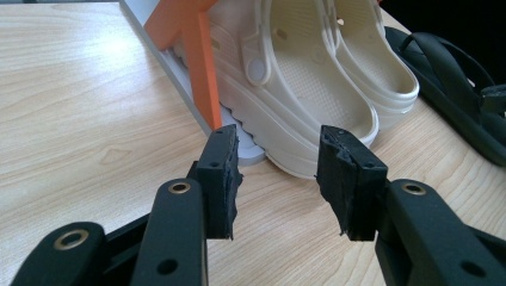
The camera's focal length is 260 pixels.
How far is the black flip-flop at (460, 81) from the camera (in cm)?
35.1
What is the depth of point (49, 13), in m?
0.246
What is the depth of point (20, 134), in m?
0.176
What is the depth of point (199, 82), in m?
0.202
